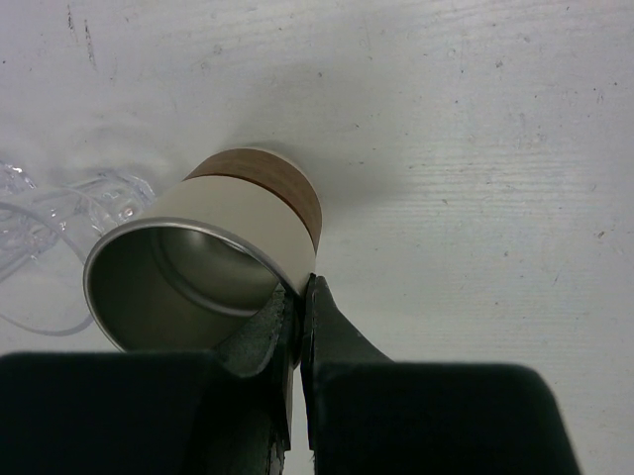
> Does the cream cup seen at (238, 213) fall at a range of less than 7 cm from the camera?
no
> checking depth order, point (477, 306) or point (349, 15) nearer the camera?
point (349, 15)
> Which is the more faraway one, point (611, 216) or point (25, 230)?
point (25, 230)
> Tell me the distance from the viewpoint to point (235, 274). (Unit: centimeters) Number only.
17.0
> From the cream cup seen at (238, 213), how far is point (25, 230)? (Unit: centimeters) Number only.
20.0
